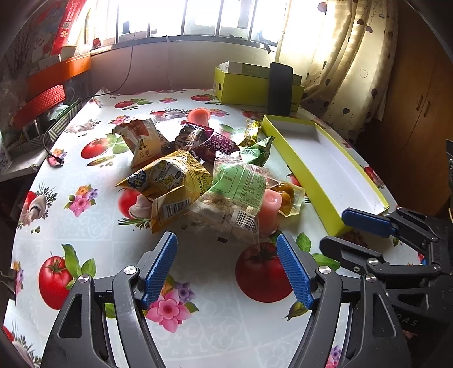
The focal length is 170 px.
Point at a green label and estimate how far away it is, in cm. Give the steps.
Location: (239, 184)
Endpoints: (234, 200), (246, 168)
Apparent size = sqrt((246 - 234)^2 + (200 - 168)^2) = 34 px
Real size ≈ 3.2 cm
Distance = focal length * real size / apparent size = 170 * 3.2 / 34 = 16.0 cm
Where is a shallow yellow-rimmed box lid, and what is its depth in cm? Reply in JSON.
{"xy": [335, 183], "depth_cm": 26.7}
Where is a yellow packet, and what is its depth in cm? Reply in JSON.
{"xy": [175, 180], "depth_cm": 16.5}
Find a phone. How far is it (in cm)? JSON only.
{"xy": [280, 73], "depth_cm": 39.9}
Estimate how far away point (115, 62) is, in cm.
45.6
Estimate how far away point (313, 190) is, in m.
0.222
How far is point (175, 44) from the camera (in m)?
0.482
